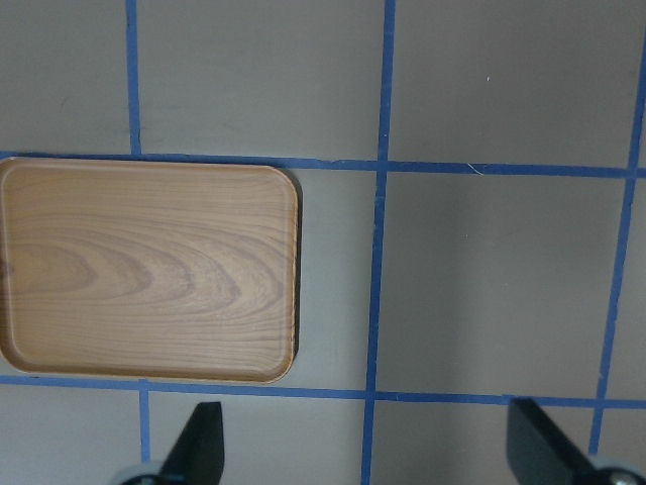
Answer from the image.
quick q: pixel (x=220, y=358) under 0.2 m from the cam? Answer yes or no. No.
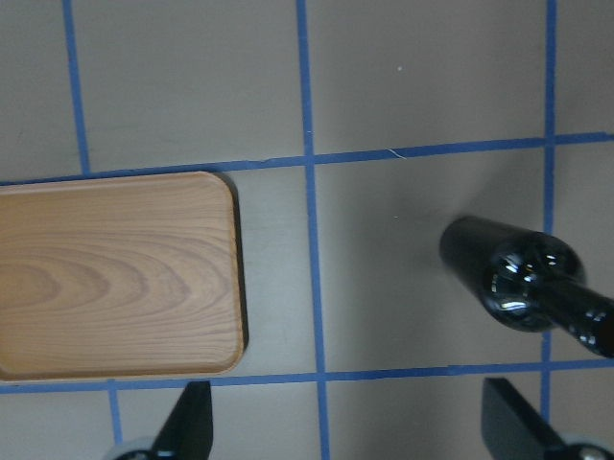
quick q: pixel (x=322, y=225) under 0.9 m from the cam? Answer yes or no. Yes.
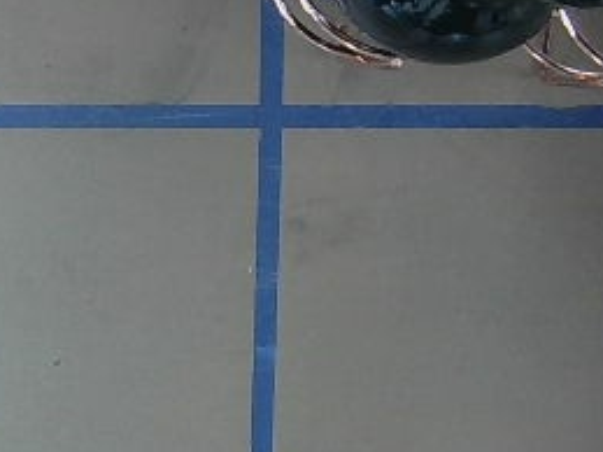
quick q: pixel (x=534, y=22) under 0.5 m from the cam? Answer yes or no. Yes.
